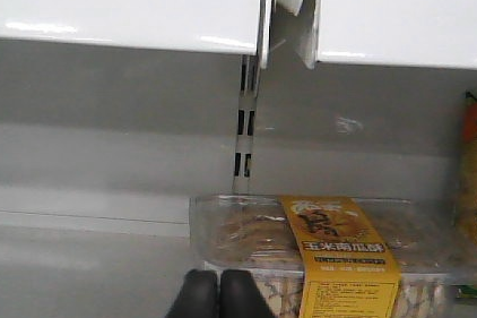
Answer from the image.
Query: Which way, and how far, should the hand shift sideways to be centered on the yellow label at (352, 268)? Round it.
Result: 10 centimeters to the right
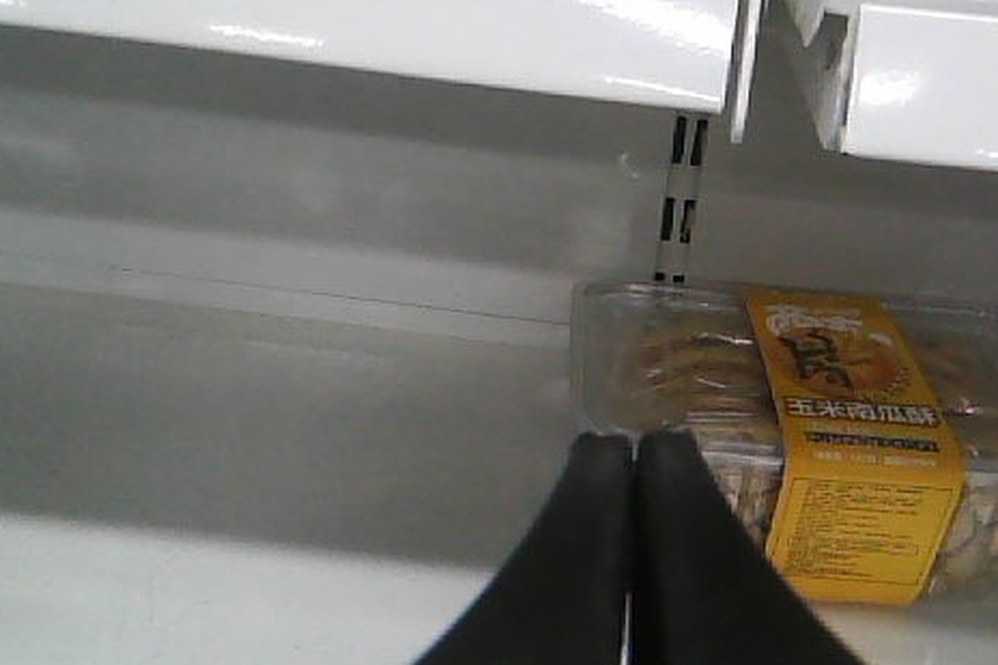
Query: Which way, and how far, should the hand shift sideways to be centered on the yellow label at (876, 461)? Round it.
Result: 10 centimeters to the right
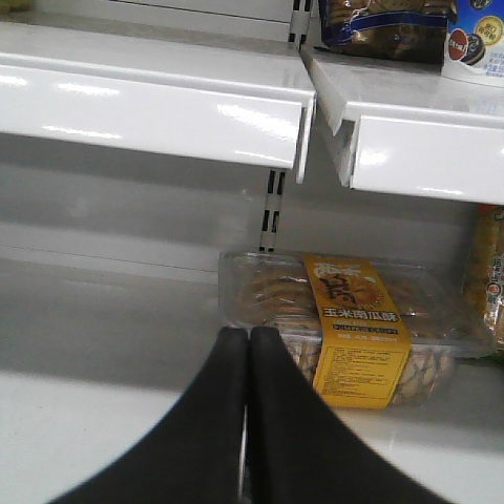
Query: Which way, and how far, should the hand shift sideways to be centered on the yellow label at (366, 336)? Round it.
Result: 10 centimeters to the right
